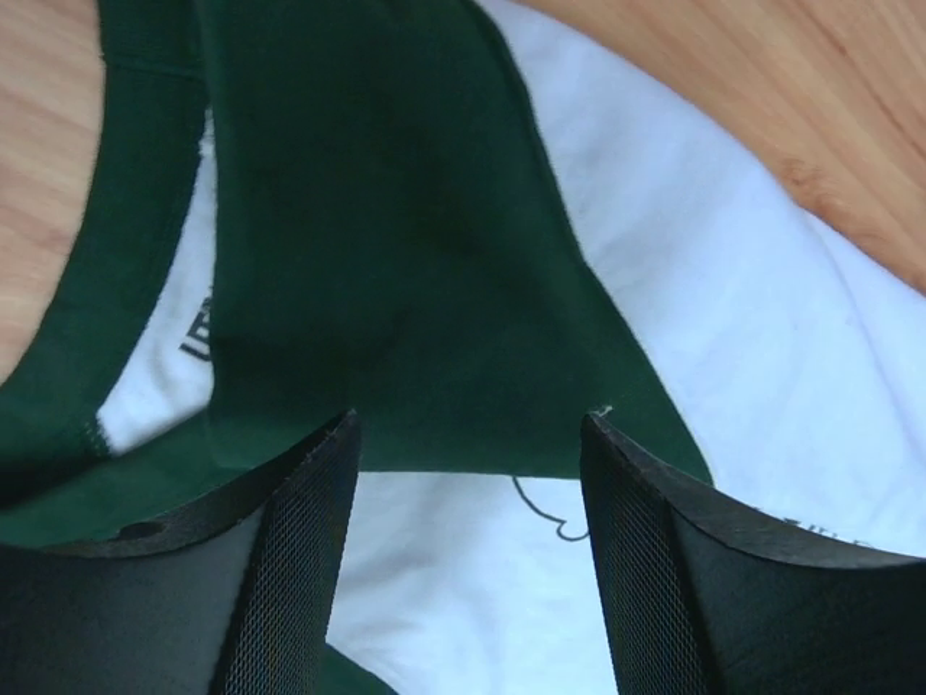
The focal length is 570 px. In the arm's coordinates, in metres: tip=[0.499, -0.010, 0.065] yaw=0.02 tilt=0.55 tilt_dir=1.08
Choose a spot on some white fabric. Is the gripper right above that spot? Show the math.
White fabric: pixel (783, 340)
Where the gripper would land: (437, 374)
Offset right in the picture ≈ 0.129 m
Offset up in the picture ≈ 0.002 m
Picture right, in the arm's axes = (cos(yaw), sin(yaw)) = (cos(0.02), sin(0.02)) = (1.000, 0.020)
Picture up, in the arm's axes = (-sin(yaw), cos(yaw)) = (-0.020, 1.000)
Move = offset right × picture right + offset up × picture up = 0.129 × (1.000, 0.020) + 0.002 × (-0.020, 1.000) = (0.129, 0.005) m
Target = tip + move = (0.499, -0.010) + (0.129, 0.005) = (0.628, -0.005) m
Length of the move = √(0.129² + 0.005²) = 0.129 m
Lined up (within 0.02 m)? 0.129 ≥ 0.02, so no
